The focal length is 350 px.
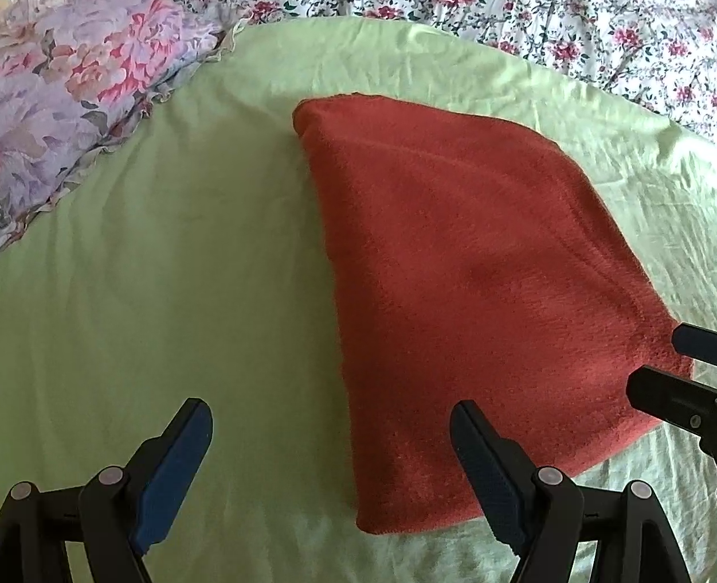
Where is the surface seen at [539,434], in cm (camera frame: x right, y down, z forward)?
(8.9, 6.7, 14.5)

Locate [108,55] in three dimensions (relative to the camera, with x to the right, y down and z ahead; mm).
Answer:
(-259, -259, 243)

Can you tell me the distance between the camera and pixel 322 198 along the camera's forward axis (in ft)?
0.656

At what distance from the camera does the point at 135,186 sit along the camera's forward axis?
0.258 meters

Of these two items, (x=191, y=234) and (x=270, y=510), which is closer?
(x=270, y=510)

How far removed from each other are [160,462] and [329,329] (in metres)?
0.137

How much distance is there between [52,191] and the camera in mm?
248

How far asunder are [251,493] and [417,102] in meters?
0.378

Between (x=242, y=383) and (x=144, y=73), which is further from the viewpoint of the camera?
(x=144, y=73)

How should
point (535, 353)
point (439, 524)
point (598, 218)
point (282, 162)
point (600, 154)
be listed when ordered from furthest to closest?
point (600, 154), point (282, 162), point (598, 218), point (535, 353), point (439, 524)

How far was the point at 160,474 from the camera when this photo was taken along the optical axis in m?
0.068

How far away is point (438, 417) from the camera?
0.145 metres

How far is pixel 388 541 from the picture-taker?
14.2cm

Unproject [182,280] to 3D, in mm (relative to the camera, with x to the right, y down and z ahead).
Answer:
(-115, -8, 213)

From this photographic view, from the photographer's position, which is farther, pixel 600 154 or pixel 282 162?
pixel 600 154

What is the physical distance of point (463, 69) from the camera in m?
0.363

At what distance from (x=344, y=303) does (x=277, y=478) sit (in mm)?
94

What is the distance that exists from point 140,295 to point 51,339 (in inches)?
3.17

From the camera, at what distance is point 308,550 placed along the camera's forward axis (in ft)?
0.449

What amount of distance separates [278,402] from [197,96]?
343mm

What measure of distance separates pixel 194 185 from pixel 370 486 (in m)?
0.254

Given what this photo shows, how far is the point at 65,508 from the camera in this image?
0.164ft

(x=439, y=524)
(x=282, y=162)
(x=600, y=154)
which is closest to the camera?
(x=439, y=524)
